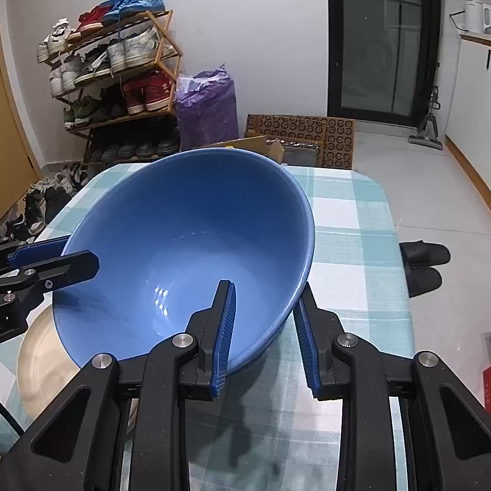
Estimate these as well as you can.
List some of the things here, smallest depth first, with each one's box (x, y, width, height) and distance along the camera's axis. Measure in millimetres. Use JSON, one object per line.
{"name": "black slipper", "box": [404, 263, 38, 35], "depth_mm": 790}
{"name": "black slipper", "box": [399, 240, 51, 28], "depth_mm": 851}
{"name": "purple plastic bag", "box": [176, 66, 62, 84], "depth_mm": 908}
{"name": "red sneaker", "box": [123, 78, 23, 37], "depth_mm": 930}
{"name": "red sneaker", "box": [143, 70, 29, 41], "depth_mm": 935}
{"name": "wooden shoe rack", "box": [42, 10, 141, 153], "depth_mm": 1009}
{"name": "brown patterned mat", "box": [245, 114, 110, 56], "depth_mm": 1136}

